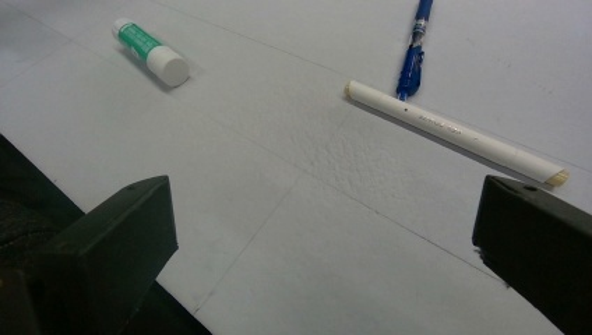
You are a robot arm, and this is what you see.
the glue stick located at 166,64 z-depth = 9.7in
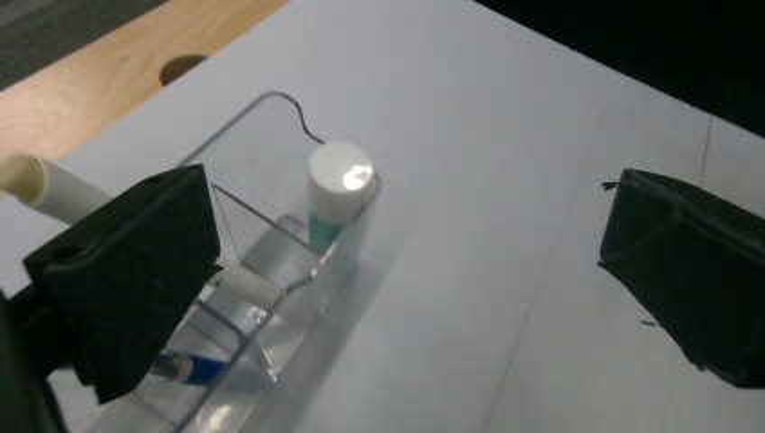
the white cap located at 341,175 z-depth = 6.1in
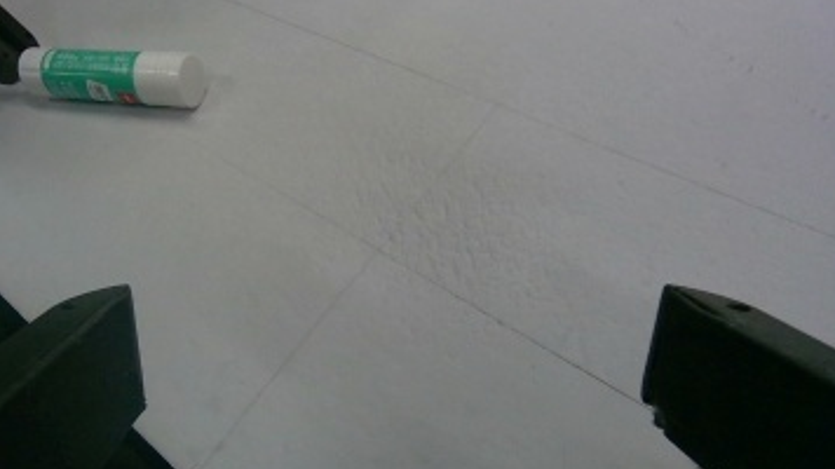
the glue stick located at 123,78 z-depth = 9.9in
